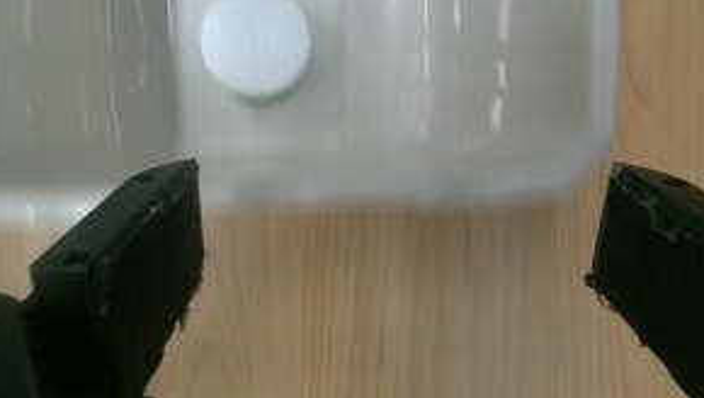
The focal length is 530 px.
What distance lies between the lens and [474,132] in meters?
0.26

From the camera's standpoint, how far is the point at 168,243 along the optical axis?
0.08 metres

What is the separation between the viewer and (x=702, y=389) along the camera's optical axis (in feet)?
0.25

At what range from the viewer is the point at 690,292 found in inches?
3.06

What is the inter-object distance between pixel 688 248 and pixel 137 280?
0.260 ft

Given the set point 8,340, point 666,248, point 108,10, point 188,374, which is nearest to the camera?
point 8,340

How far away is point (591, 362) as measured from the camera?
0.28 metres

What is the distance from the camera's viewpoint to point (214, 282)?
255 mm

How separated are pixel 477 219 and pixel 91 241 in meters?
0.22

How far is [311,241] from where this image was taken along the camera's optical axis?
259 mm

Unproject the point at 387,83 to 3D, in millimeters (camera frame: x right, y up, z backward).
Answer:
(17, 57, -256)

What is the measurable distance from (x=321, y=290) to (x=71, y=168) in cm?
13.0

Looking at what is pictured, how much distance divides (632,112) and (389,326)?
16.7 centimetres

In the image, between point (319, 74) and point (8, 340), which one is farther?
point (319, 74)

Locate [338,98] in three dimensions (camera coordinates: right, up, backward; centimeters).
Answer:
(-0.7, 4.9, -25.3)

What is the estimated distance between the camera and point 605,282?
0.10m

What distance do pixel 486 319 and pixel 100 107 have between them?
8.45 inches

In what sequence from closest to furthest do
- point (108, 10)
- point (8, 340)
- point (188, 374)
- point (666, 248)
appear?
point (8, 340) → point (666, 248) → point (108, 10) → point (188, 374)

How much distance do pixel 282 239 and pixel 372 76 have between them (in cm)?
9.0

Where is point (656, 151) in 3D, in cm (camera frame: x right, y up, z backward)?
(16.0, 2.5, -27.6)

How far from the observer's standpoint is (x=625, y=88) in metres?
0.27

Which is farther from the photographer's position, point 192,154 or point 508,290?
point 508,290
